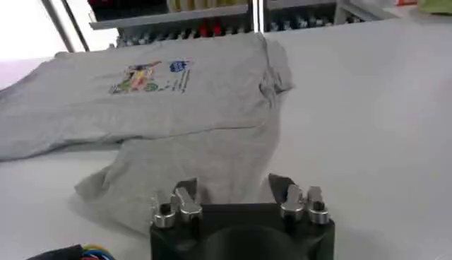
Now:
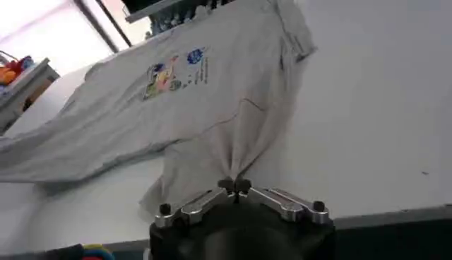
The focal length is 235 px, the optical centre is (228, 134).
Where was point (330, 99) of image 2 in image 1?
[272, 163]
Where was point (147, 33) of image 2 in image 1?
[111, 45]
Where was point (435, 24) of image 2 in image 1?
[374, 109]
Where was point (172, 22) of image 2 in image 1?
[140, 41]
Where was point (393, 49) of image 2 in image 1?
[338, 123]
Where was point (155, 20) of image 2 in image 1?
[123, 34]
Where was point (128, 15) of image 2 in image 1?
[94, 21]
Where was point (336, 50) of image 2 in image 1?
[286, 111]
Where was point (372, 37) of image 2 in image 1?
[321, 106]
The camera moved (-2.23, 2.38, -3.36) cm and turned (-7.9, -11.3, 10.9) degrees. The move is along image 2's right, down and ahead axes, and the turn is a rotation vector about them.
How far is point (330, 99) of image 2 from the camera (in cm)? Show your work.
Same point in image 1: (272, 163)
Lens distortion: small
Corrected for the turn = (272, 163) rotated by (7.9, 11.3, -10.9) degrees = (324, 117)
Parallax in y = 117 − 99 = 18 px
Pixels from centre = 117 − 134 = -17 px
Depth = (focal length × move down − pixels from centre × move ahead) / parallax = (235 × 2.38 − (-17) × (-3.36)) / 18 = (559.3 − 57.12) / 18 = 502.18 / 18 = 27.9 cm
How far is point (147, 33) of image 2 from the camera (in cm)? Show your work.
Same point in image 1: (111, 45)
Lens distortion: small
Corrected for the turn = (111, 45) rotated by (7.9, 11.3, -10.9) degrees = (143, 34)
Parallax in x = 143 − 147 = -4 px, too small to triangulate
Estimated depth ≈ 152.9 cm
